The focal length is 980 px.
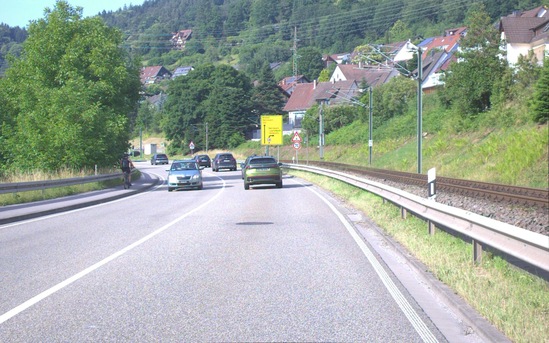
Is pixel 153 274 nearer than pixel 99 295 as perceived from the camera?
No

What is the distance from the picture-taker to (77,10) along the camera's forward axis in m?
62.0

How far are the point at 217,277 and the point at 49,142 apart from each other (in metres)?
37.3

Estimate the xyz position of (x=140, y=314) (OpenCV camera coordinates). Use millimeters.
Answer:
(-1234, 1360, 9145)

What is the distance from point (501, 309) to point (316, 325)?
1648 mm

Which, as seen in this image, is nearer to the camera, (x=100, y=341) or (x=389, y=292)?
(x=100, y=341)

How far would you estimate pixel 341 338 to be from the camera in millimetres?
8035

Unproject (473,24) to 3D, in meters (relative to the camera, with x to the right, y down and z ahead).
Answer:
(14.35, -10.21, 70.03)

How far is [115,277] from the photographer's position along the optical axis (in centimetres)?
1189

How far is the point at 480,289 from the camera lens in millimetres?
9689

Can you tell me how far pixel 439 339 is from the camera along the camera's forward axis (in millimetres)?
8009

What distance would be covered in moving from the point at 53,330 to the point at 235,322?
158 cm

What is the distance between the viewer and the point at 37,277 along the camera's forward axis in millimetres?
11930

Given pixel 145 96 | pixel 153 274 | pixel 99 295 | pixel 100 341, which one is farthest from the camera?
pixel 145 96

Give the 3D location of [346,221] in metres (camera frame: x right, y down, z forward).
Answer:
(1.60, 1.16, 21.25)

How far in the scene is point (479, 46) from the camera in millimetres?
69638

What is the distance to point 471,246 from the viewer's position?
45.1ft

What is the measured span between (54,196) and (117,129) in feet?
54.4

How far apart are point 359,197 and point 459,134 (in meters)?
48.7

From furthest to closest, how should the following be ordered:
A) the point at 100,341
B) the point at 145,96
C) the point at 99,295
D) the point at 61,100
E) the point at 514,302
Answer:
1. the point at 145,96
2. the point at 61,100
3. the point at 99,295
4. the point at 514,302
5. the point at 100,341

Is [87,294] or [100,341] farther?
[87,294]

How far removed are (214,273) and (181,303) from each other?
7.89 ft

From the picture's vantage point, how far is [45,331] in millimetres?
8251
